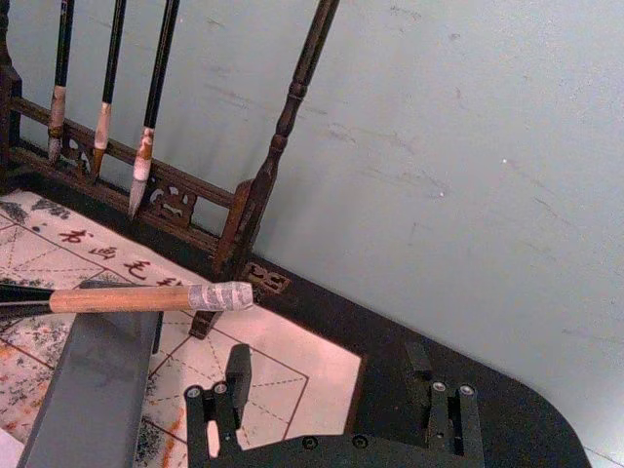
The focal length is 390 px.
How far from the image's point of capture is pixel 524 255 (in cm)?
38.4

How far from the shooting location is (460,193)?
0.379 meters

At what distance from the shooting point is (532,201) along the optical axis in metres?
0.364

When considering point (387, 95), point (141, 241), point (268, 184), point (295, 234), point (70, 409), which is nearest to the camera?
point (70, 409)

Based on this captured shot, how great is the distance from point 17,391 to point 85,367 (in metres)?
0.084

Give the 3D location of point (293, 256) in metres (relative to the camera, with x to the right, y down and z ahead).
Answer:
(-0.019, 0.027, 0.454)

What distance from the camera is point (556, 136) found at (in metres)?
0.339

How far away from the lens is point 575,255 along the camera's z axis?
0.372 meters

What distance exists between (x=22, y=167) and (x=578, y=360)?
2.027ft

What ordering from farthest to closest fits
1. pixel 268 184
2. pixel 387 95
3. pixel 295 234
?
pixel 295 234, pixel 387 95, pixel 268 184

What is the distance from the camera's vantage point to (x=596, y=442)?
0.430m

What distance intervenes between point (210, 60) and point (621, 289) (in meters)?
0.473

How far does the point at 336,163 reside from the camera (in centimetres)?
40.2

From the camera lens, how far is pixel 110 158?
18.71 inches

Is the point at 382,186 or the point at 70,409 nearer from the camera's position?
the point at 70,409

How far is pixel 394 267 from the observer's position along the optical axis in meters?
0.424

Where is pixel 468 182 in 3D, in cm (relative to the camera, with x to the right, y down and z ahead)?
(15.5, -5.0, 37.4)

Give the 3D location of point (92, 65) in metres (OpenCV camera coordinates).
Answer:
(-0.250, -0.194, 0.438)

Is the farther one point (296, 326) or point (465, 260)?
point (465, 260)

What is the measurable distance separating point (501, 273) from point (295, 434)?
26.4 cm

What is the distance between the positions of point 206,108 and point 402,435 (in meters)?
0.371

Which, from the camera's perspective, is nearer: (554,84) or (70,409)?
(70,409)

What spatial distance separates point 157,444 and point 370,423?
16.1 centimetres
